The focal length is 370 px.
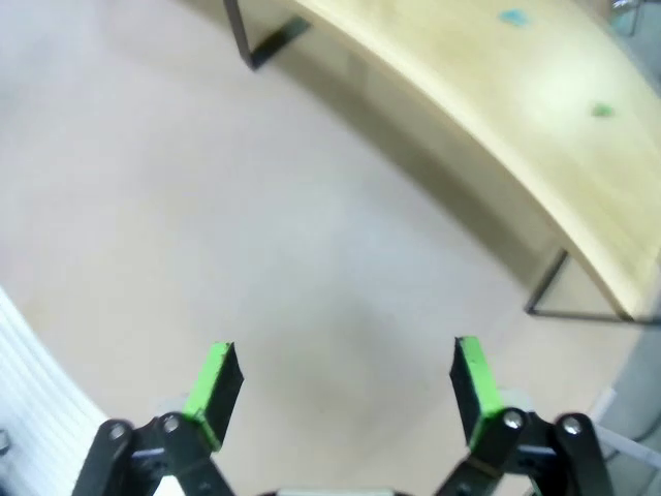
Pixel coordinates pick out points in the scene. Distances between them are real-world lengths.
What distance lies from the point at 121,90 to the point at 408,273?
1.260ft

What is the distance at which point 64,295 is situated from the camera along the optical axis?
13.55 inches

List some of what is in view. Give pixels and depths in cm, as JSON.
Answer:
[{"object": "board", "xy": [516, 93], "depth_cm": 20.7}]

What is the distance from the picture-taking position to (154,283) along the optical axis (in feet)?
1.148

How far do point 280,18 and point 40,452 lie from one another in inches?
28.86

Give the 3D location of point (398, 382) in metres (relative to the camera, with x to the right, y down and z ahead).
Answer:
(0.068, 0.127, 0.354)

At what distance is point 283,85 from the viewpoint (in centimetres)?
36.5

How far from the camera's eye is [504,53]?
208 mm

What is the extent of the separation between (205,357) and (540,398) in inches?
14.59

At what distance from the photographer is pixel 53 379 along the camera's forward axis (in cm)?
34.2

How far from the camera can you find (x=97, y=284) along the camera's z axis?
347 mm

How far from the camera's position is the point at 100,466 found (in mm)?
72

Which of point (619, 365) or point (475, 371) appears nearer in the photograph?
point (475, 371)

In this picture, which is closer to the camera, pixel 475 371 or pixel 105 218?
pixel 475 371

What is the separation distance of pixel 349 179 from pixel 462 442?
305 millimetres

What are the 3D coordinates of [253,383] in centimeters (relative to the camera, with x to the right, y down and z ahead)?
(-7.6, 12.6, 34.9)

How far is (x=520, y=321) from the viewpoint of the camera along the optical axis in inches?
14.23
